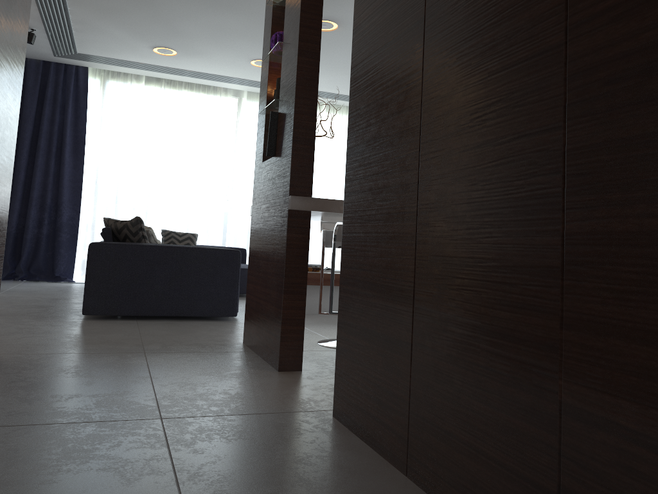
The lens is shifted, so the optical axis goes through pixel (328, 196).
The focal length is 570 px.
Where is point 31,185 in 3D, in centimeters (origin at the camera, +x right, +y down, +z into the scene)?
(-344, -12, 655)

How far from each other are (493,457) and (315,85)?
6.11 feet

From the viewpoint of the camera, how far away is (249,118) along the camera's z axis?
750cm

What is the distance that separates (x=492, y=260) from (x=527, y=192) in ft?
0.53

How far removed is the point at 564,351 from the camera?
3.04 feet

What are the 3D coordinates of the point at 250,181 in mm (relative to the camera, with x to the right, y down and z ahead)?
(-1028, -192, 7474)

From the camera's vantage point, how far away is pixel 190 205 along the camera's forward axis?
7.16m

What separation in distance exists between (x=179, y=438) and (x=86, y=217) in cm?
584

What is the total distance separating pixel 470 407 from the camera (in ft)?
3.77

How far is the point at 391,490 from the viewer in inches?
50.4

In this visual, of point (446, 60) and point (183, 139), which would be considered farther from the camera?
point (183, 139)

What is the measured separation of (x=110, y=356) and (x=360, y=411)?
1442mm

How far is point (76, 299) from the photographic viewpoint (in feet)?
15.8

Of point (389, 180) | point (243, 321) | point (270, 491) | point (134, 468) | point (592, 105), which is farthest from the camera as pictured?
point (243, 321)

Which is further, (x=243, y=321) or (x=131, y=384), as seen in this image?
(x=243, y=321)

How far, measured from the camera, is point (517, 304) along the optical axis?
3.42 feet

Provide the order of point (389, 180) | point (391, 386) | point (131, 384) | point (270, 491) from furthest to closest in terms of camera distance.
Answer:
point (131, 384) → point (389, 180) → point (391, 386) → point (270, 491)

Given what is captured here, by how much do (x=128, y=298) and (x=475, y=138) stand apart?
3.11m

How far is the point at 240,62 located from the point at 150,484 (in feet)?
18.1

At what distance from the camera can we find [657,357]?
0.77 meters

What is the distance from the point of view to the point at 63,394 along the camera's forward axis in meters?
1.91

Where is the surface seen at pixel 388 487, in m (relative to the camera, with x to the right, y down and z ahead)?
(0.14, 0.66, 1.29)

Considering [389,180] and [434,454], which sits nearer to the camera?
[434,454]
